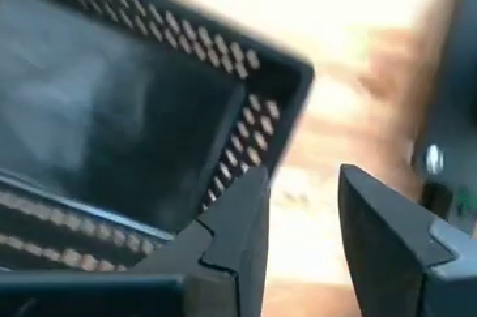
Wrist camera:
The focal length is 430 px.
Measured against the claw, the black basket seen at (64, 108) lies left.
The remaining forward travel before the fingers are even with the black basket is 9.3 centimetres.
